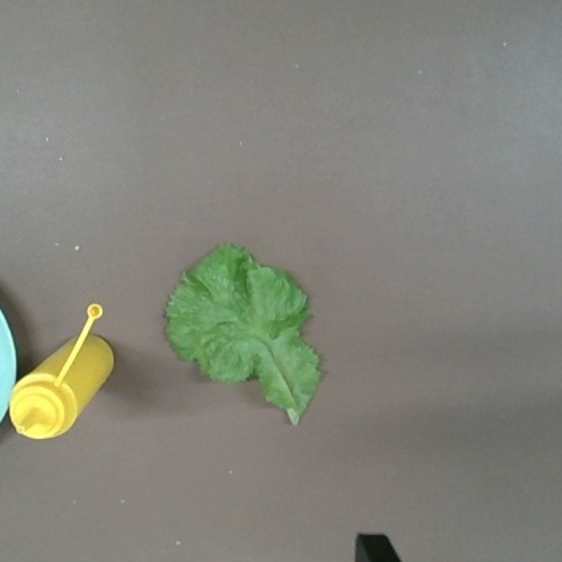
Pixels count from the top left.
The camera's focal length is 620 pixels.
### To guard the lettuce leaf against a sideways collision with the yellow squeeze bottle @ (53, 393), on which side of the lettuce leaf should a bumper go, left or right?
left

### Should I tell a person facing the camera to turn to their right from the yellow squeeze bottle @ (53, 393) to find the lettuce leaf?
no

